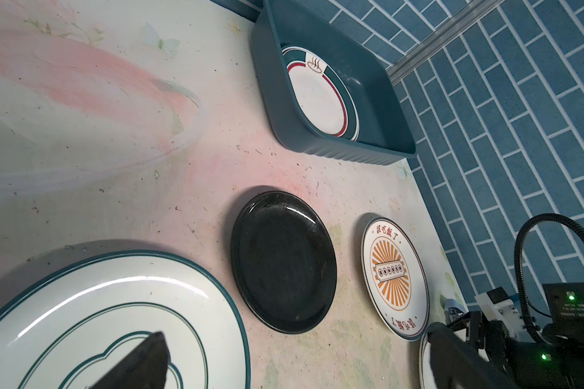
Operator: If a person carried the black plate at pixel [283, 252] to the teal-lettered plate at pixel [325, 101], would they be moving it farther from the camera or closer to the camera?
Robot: farther
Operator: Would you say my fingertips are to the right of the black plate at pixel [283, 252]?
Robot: yep
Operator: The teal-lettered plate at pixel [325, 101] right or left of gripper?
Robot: right
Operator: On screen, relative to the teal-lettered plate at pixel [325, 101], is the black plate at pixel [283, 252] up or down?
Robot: down
